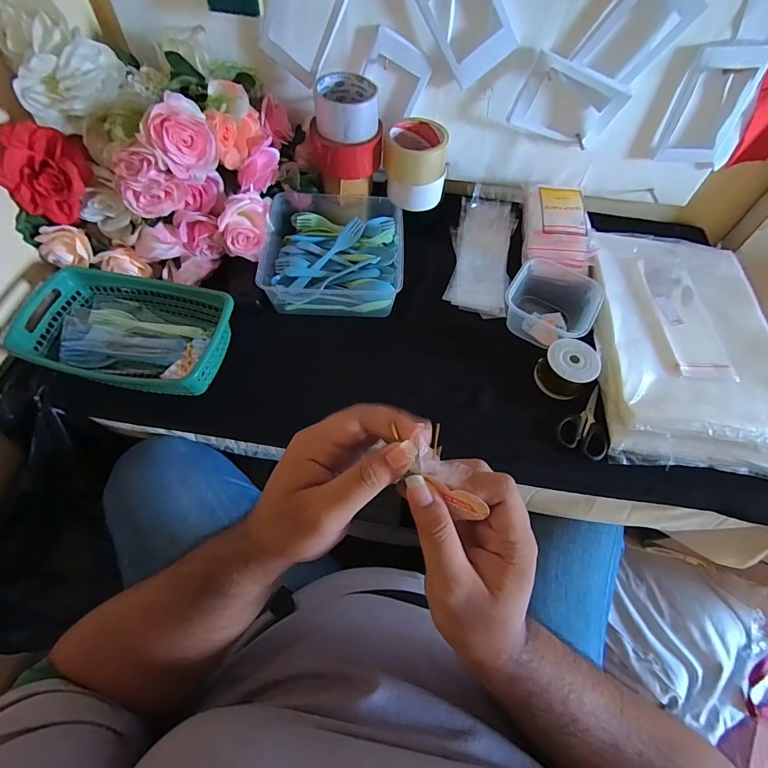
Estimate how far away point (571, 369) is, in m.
0.502
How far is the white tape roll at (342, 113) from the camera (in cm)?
55.1
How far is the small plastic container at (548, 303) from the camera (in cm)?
57.9
